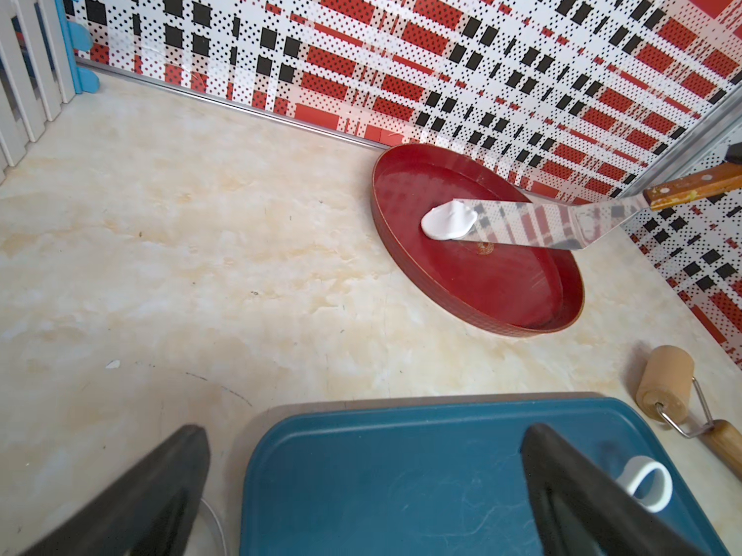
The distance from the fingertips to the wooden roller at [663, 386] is 40 cm.
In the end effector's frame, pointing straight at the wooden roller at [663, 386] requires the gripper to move down.
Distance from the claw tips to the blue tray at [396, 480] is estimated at 15 cm.
